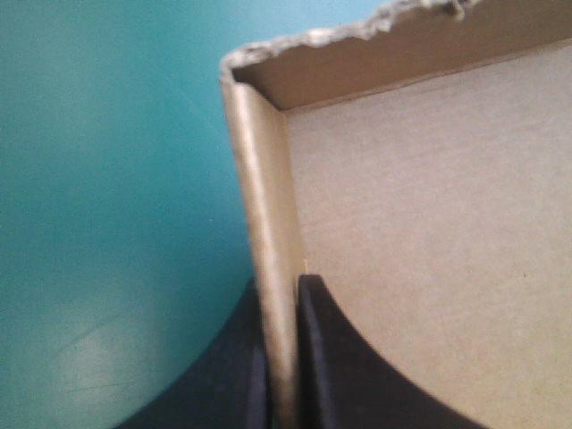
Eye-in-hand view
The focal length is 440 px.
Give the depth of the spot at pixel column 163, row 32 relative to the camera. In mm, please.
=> Roughly 281 millimeters.
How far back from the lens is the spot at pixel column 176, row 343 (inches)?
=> It's roughly 10.2 inches from the lens.
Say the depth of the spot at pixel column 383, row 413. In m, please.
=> The depth is 0.061 meters.
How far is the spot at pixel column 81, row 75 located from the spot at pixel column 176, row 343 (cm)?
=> Roughly 17.3 centimeters in a straight line.
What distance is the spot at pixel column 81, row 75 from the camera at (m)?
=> It's roughly 0.276 meters from the lens.
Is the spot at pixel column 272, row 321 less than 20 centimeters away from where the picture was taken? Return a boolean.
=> True
